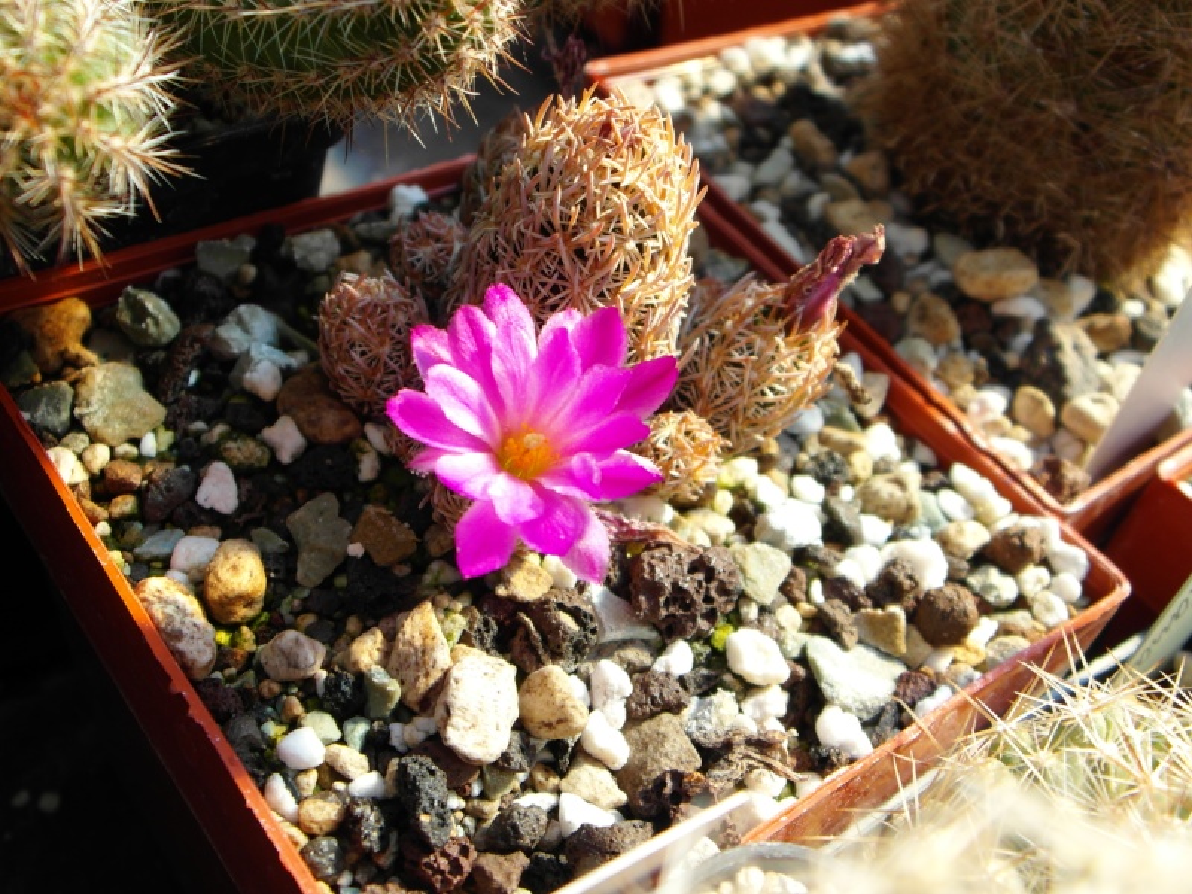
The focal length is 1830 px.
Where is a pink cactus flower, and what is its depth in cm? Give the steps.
Location: (532, 428)
Endpoints: (490, 288), (580, 577)
Apparent size = √((580 − 490)² + (577 − 288)²) = 303 px
True size ≈ 2.9 cm
Distance = focal length × true size ÷ apparent size = 1830 × 2.9 ÷ 303 = 17.5 cm
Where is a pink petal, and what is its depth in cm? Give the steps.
Location: (511, 343)
Endpoints: (504, 285), (517, 406)
Apparent size = √((517 − 504)² + (406 − 285)²) = 122 px
True size ≈ 1.2 cm
Distance = focal length × true size ÷ apparent size = 1830 × 1.2 ÷ 122 = 18.0 cm
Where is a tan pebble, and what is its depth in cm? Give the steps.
Location: (419, 656)
Endpoints: (416, 709), (420, 604)
Apparent size = √((420 − 416)² + (709 − 604)²) = 105 px
True size ≈ 1.1 cm
Distance = focal length × true size ÷ apparent size = 1830 × 1.1 ÷ 105 = 19.2 cm
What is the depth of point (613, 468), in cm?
17.6
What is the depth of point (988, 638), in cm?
21.6
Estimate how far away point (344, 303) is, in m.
0.20
